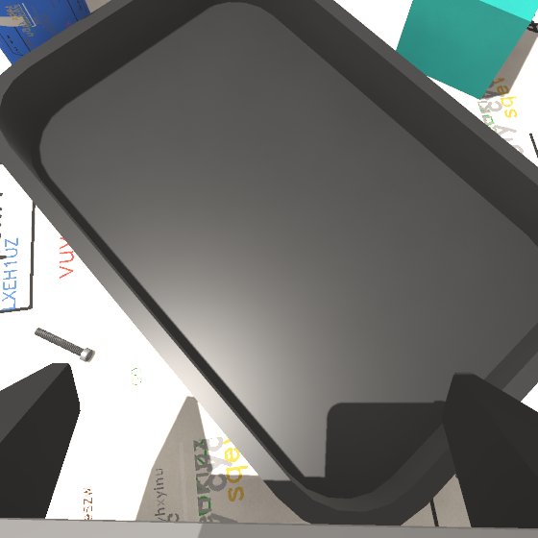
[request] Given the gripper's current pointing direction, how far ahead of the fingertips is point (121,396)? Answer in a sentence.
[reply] Counting only the direction the gripper points, point (121,396) is ahead of the jaw tips by 2.5 in.
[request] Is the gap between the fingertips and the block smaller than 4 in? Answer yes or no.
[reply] No
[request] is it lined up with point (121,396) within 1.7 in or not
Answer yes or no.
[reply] No
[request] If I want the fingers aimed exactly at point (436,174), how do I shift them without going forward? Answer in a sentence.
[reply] To face point (436,174) head-on, the hand should translate 3.5 in to the right and 0.5 in up.
